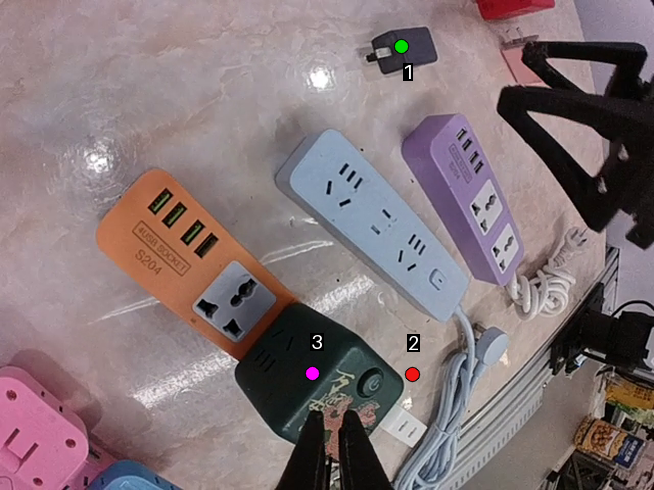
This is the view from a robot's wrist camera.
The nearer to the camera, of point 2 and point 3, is point 3.
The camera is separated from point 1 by 21 centimeters.
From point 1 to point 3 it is 20 centimeters.
